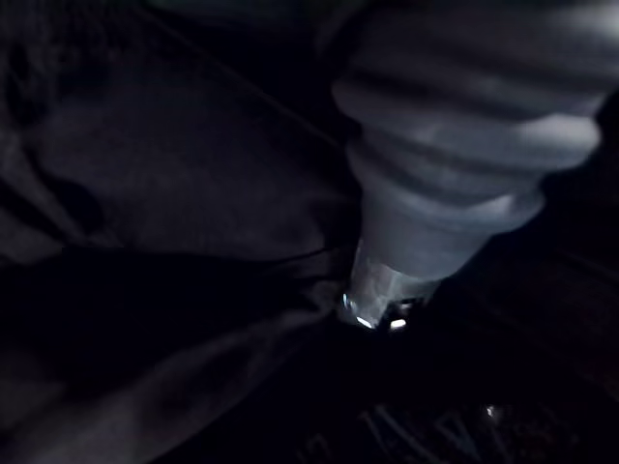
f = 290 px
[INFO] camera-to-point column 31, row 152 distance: 83 millimeters
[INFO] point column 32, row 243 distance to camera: 89 millimeters
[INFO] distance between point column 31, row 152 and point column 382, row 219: 101 millimeters
